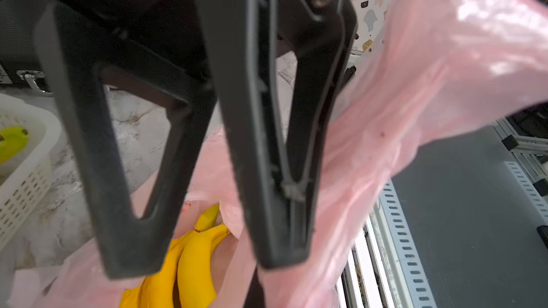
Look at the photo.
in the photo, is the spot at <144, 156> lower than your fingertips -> No.
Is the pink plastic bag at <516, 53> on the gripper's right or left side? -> Easy: right.
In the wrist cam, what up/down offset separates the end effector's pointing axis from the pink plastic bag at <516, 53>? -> Just 78 mm up.
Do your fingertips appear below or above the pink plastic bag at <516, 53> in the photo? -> In the photo, the fingertips are below the pink plastic bag at <516, 53>.
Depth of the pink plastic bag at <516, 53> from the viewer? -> 47 mm or so.
